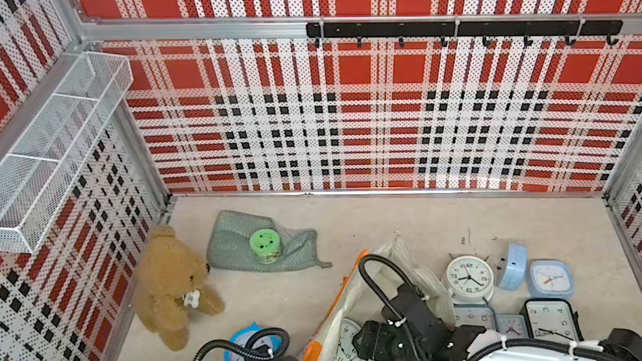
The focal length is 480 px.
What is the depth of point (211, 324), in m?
0.997
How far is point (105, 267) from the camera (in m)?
1.027
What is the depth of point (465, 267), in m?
1.032
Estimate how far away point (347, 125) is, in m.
1.132
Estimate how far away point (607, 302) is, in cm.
102.9
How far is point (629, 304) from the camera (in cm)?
103.0
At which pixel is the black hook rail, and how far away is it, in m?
(571, 29), 0.895 m
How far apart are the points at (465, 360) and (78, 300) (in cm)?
75.7
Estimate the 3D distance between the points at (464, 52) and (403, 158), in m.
0.323
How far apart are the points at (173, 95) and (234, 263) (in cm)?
39.3
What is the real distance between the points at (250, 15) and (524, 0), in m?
0.519
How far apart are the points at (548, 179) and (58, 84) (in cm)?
110.2
